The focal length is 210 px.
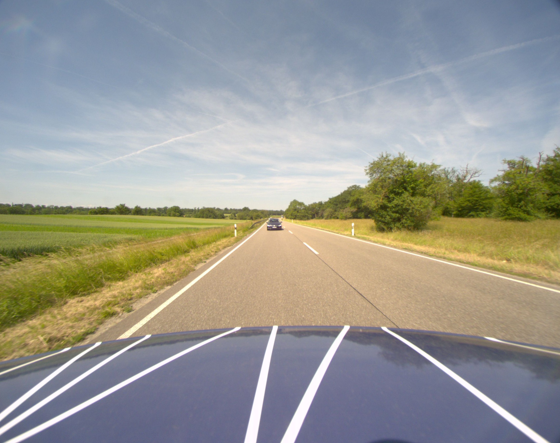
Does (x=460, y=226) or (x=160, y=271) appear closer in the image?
(x=160, y=271)

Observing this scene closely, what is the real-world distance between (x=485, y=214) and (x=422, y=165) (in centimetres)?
4999

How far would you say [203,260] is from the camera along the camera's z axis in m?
8.50

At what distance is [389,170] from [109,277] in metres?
23.1

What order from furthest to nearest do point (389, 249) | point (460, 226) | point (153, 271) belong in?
1. point (460, 226)
2. point (389, 249)
3. point (153, 271)

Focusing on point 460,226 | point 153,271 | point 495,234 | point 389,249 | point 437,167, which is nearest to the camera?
point 153,271

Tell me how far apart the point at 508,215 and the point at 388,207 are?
22151 mm

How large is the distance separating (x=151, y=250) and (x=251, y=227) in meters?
20.3

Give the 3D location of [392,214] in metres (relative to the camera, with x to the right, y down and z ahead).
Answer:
(11.55, -0.75, 21.98)

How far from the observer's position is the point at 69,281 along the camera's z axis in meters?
4.77

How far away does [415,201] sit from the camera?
1996 centimetres

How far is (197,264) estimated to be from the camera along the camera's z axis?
780 cm

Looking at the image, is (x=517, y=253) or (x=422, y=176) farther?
(x=422, y=176)

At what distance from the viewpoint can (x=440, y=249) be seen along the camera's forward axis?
10397 millimetres

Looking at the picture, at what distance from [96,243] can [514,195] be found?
48239mm

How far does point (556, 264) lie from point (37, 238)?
29368 millimetres

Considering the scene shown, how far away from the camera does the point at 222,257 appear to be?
9.25 metres

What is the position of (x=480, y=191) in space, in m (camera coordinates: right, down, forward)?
(50.96, -7.76, 54.98)

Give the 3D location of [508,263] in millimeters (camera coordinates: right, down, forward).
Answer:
(7880, 1433, 7493)

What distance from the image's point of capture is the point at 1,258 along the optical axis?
10234mm

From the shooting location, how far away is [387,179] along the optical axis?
21872 millimetres

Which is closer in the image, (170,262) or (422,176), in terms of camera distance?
(170,262)

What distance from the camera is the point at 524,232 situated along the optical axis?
1646cm
